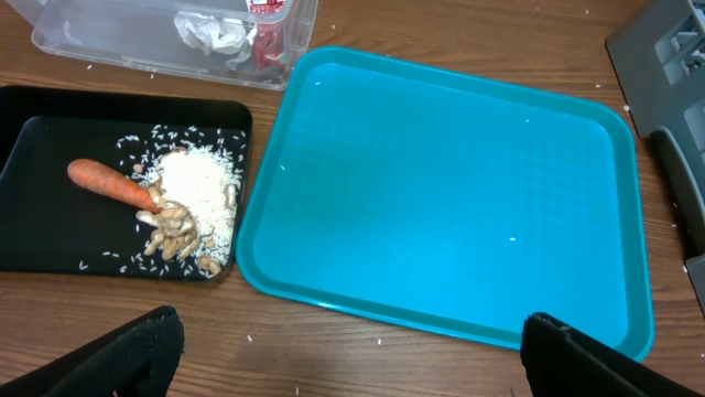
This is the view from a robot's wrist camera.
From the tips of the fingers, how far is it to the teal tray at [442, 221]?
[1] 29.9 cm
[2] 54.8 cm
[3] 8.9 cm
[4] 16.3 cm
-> [1]
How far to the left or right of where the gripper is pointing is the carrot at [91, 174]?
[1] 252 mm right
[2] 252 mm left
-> [2]
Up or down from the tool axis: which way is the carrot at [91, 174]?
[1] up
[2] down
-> [2]
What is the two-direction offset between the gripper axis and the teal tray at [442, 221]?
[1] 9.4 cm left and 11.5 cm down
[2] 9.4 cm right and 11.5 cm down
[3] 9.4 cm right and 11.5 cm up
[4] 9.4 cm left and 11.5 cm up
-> [2]
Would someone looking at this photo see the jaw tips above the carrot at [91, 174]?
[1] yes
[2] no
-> [2]
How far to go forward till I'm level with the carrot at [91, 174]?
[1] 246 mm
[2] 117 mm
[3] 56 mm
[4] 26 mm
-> [1]
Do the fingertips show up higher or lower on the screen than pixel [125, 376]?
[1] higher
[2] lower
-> [1]
